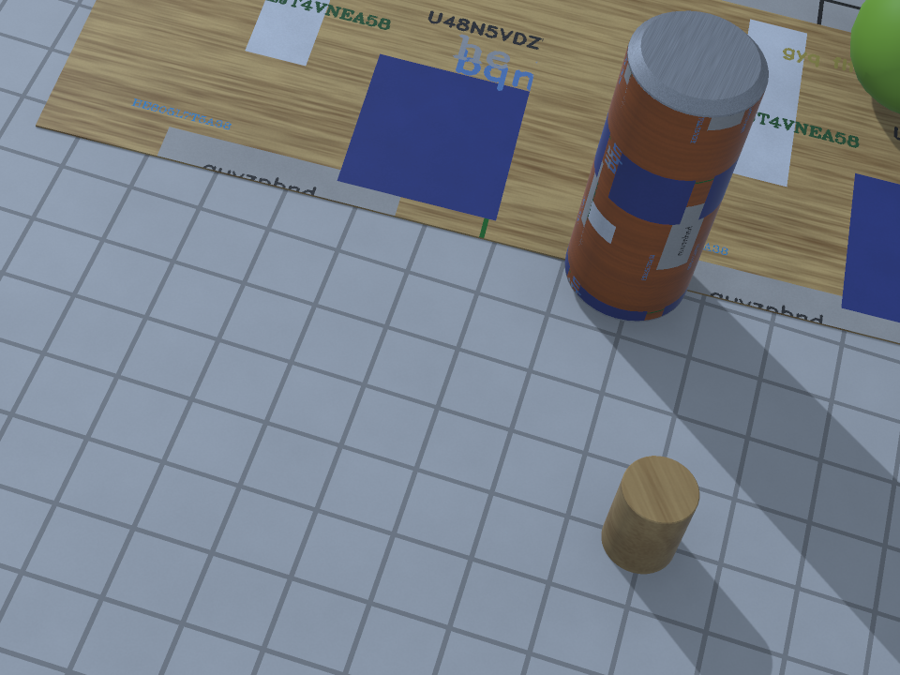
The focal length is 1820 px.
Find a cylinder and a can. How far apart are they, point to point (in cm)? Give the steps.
Cylinder: pixel (650, 514), depth ≈ 66.3 cm
Can: pixel (664, 162), depth ≈ 67.8 cm
Difference across the image ≈ 12.9 cm
Depth difference = 67.8 − 66.3 = 1.5 cm
Total distance = √(difference across the image² + depth difference²) = √(12.9² + 1.5²) = 13.0 cm
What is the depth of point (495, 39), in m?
0.848
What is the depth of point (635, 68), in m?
0.663
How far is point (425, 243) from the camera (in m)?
0.773
